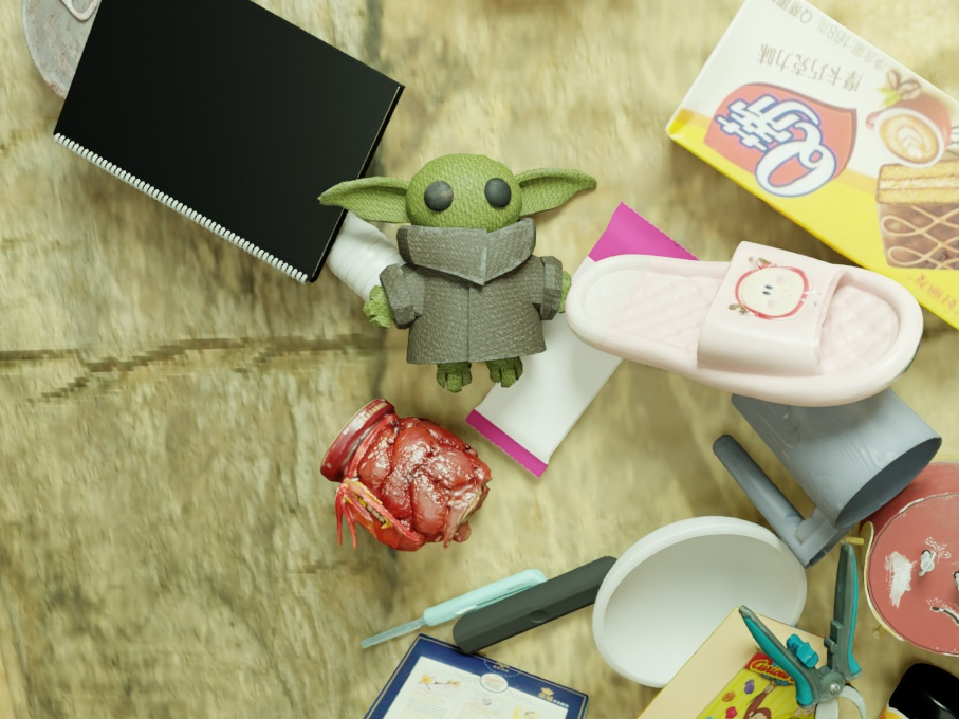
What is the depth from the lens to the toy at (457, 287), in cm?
63.5
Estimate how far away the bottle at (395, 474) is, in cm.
68.3
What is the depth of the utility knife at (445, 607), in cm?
74.3
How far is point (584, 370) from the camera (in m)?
0.670
